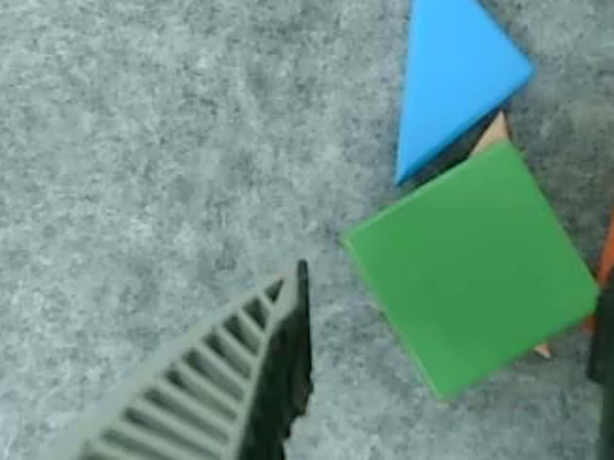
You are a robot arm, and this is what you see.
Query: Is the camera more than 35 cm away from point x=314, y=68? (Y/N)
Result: N
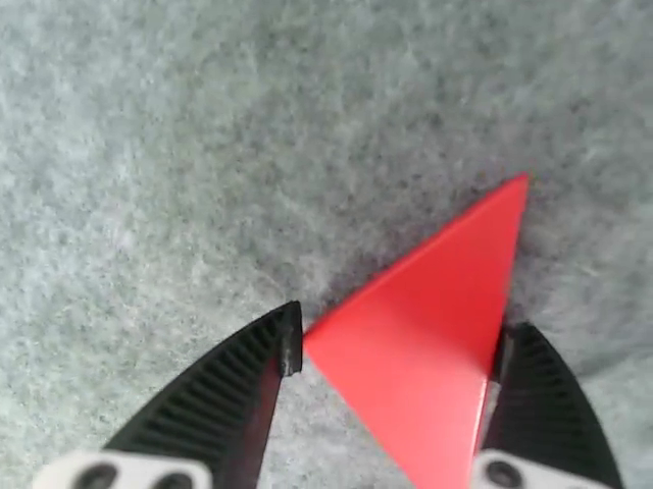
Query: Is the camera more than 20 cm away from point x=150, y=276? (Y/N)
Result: N
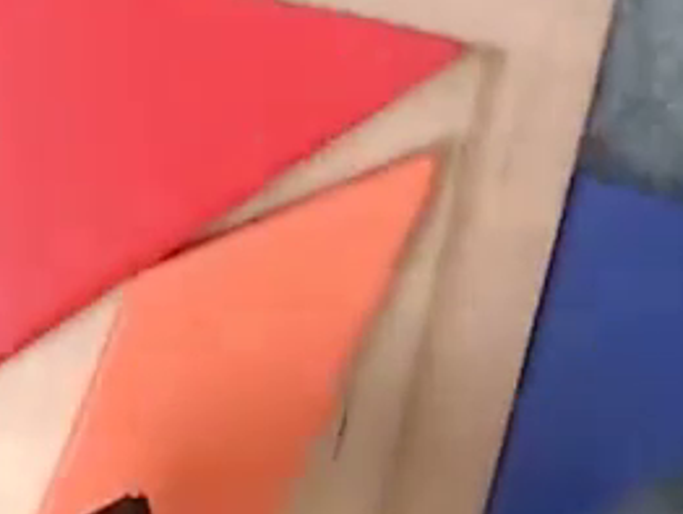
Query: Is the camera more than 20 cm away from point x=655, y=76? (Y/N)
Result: N
